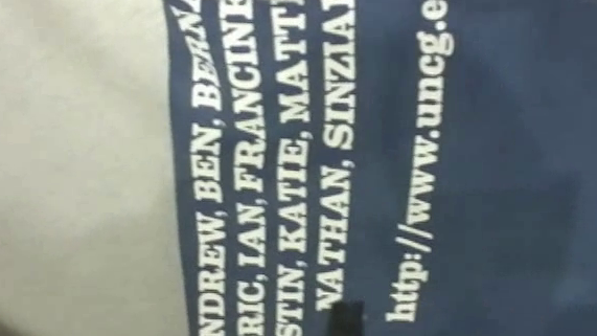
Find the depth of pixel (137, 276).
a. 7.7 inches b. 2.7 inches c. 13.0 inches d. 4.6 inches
c

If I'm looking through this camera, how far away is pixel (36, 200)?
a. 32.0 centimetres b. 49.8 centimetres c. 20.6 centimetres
a

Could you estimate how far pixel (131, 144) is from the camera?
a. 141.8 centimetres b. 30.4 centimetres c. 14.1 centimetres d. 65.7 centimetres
b

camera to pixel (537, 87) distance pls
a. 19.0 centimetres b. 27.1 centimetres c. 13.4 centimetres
b

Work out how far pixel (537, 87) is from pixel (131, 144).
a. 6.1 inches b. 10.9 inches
a

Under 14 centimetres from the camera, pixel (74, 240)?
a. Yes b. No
b

